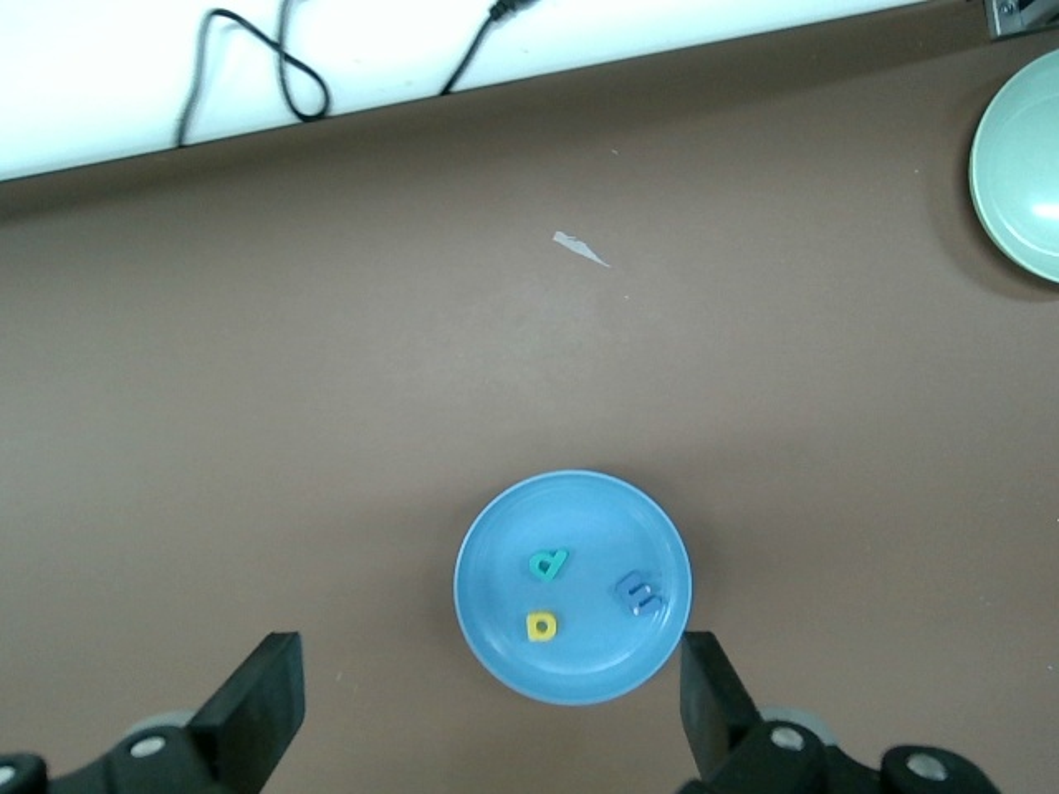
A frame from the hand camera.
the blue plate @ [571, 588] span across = 196 mm.
